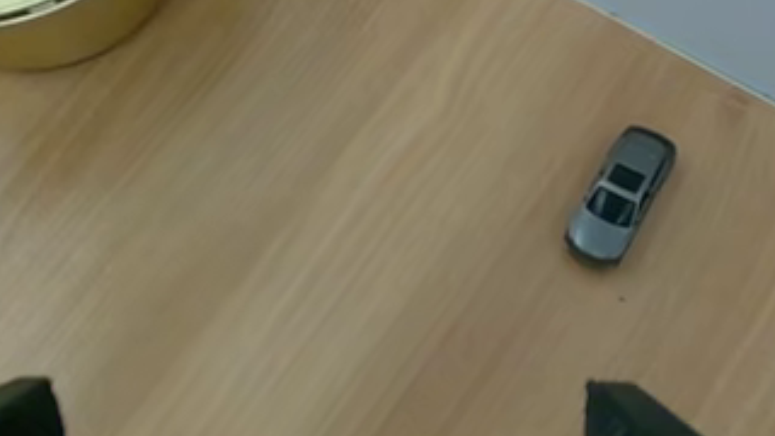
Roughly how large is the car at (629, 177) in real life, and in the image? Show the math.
Actual size ≈ 6.4 cm
Opposite edges: (586, 259), (654, 131)
Size in pixels = √((654 - 586)² + (259 - 131)²) = 145 px
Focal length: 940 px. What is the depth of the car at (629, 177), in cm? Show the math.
Depth = focal length × actual size / size in pixels = 940 × 6.4 / 145 = 41.5 cm
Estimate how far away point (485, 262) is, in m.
0.408
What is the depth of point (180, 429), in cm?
38.0
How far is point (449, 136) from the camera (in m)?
0.433
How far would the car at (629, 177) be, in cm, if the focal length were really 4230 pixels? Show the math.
Depth = focal length × actual size / size in pixels = 4230 × 6.4 / 145 = 186.7 cm
